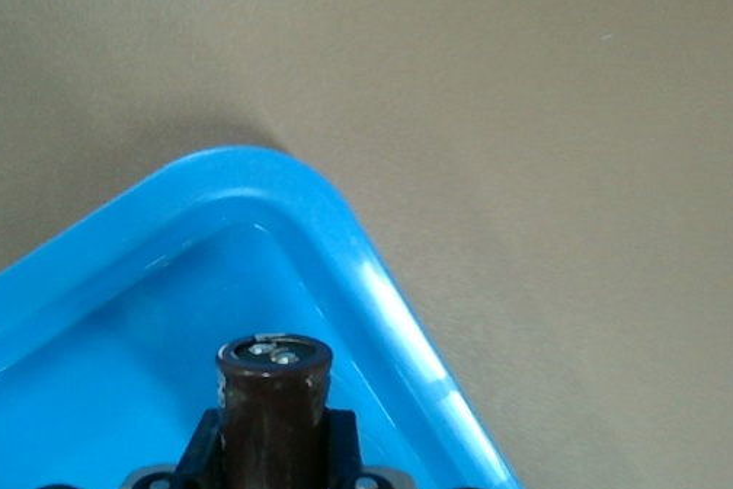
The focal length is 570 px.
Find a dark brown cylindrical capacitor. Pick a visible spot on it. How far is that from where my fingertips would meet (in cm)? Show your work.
Where the fingertips would meet: at (277, 462), depth ≈ 16.4 cm
Dark brown cylindrical capacitor: at (274, 432), depth ≈ 12.9 cm
Forward = object depth - fingertip depth = 12.9 - 16.4 = -3.5 cm
Right of the fingertips ≈ 0.1 cm
Down from the fingertips ≈ -2.0 cm
Distance = sqrt(forward^2 + right^2 + down^2) = sqrt((-3.5)^2 + 0.1^2 + (-2.0)^2) = 4.0 cm
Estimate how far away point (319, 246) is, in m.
0.156
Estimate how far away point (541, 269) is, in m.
0.198
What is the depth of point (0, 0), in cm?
16.7
